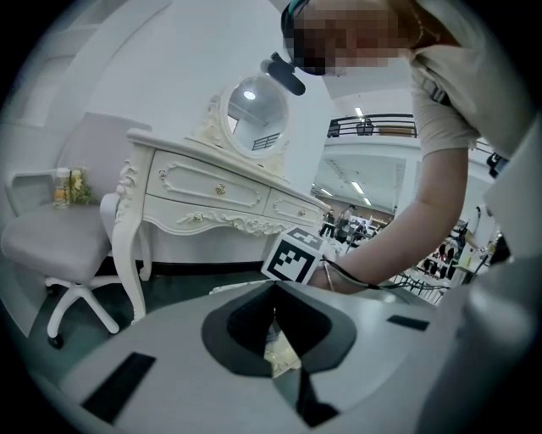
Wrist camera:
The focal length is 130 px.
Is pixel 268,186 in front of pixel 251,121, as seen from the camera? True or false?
true
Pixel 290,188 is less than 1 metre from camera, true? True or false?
true
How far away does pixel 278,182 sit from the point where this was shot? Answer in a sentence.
It's about 0.493 metres away.
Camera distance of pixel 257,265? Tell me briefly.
About 1.145 metres.
